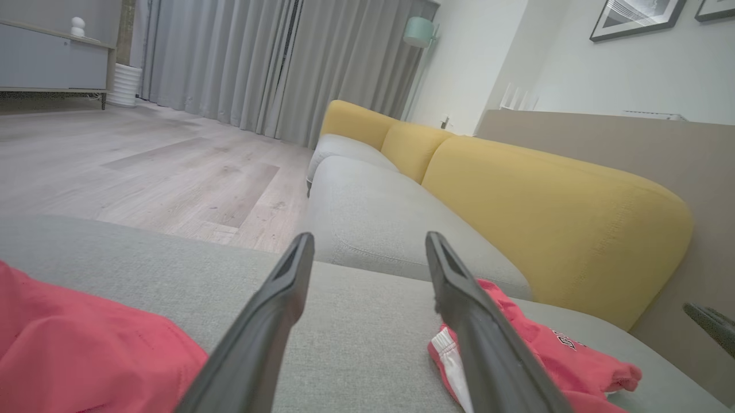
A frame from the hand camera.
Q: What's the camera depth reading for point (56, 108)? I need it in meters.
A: 1.79 meters
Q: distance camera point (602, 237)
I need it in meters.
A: 0.64 meters
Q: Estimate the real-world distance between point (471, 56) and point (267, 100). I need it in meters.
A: 2.28 meters
